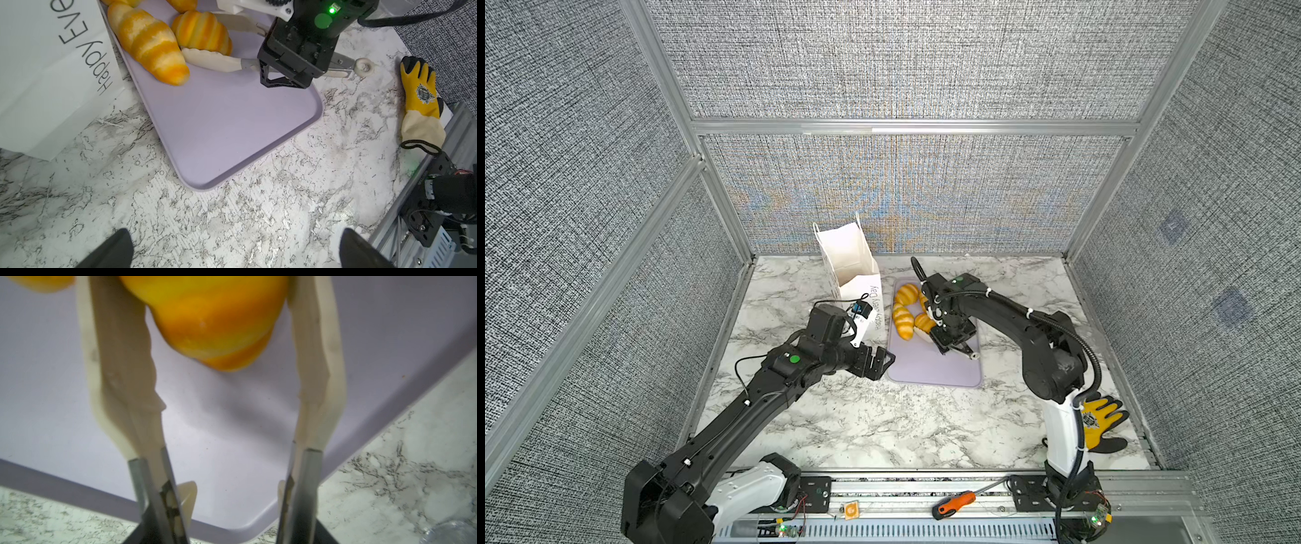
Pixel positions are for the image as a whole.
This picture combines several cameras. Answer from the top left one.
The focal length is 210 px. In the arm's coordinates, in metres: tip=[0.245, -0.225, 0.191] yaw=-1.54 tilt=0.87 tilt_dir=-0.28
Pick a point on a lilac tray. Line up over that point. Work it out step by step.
Lilac tray: pixel (233, 128)
Spot straight below the gripper: (179, 217)
Error right in the image ≈ 0.068 m
Error up in the image ≈ 0.110 m
Image right, in the arm's axes = (cos(yaw), sin(yaw)) = (cos(-1.54), sin(-1.54)) = (0.031, -1.000)
Image up, in the arm's axes = (-sin(yaw), cos(yaw)) = (1.000, 0.031)
Move = error right * image right + error up * image up = 0.068 * (0.031, -1.000) + 0.110 * (1.000, 0.031) = (0.112, -0.065) m
New position = tip + move = (0.245, -0.225) + (0.112, -0.065) = (0.357, -0.290) m
Distance to move = sqrt(0.112^2 + (-0.065)^2) = 0.129 m
Already lined up (within 0.02 m)? 0.129 >= 0.02, so no
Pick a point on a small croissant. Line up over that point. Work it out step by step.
Small croissant: pixel (202, 33)
Spot straight below the gripper: (179, 217)
Error right in the image ≈ 0.008 m
Error up in the image ≈ 0.219 m
Image right, in the arm's axes = (cos(yaw), sin(yaw)) = (cos(-1.54), sin(-1.54)) = (0.031, -1.000)
Image up, in the arm's axes = (-sin(yaw), cos(yaw)) = (1.000, 0.031)
Move = error right * image right + error up * image up = 0.008 * (0.031, -1.000) + 0.219 * (1.000, 0.031) = (0.219, -0.001) m
New position = tip + move = (0.245, -0.225) + (0.219, -0.001) = (0.464, -0.226) m
Distance to move = sqrt(0.219^2 + (-0.001)^2) = 0.219 m
Already lined up (within 0.02 m)? 0.219 >= 0.02, so no
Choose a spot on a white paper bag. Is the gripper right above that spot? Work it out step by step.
White paper bag: pixel (2, 39)
Spot straight below the gripper: (179, 217)
Error right in the image ≈ -0.120 m
Error up in the image ≈ 0.094 m
Image right, in the arm's axes = (cos(yaw), sin(yaw)) = (cos(-1.54), sin(-1.54)) = (0.031, -1.000)
Image up, in the arm's axes = (-sin(yaw), cos(yaw)) = (1.000, 0.031)
Move = error right * image right + error up * image up = -0.120 * (0.031, -1.000) + 0.094 * (1.000, 0.031) = (0.090, 0.123) m
New position = tip + move = (0.245, -0.225) + (0.090, 0.123) = (0.335, -0.102) m
Distance to move = sqrt(0.090^2 + 0.123^2) = 0.152 m
Lined up (within 0.02 m)? 0.152 >= 0.02, so no
